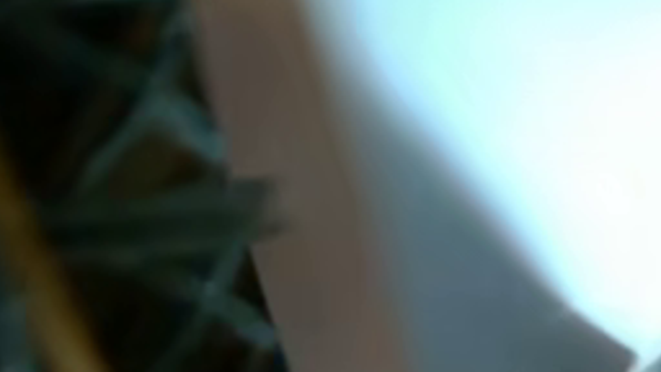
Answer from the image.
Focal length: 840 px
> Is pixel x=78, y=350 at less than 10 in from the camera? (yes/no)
yes
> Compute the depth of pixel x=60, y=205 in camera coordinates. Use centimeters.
21.9 cm
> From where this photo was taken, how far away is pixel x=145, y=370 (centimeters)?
22.7 cm
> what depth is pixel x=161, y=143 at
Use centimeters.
22.8 cm
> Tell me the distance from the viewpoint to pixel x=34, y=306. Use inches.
8.3 in
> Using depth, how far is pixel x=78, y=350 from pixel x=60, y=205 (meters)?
0.035 m
